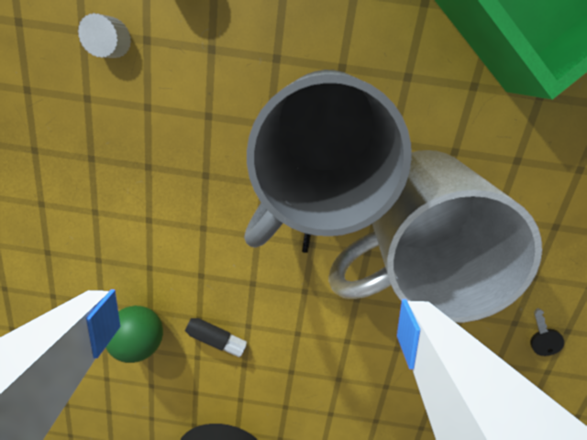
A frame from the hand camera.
depth from camera for the key near (546, 337)
I need it in mm.
roughly 297 mm
Tell me the distance from the camera to the mug near (326, 157). I need it in mm.
roughly 256 mm
Find out if the cap near (104, 36) is farther than 110 mm from the camera
Answer yes or no.
yes
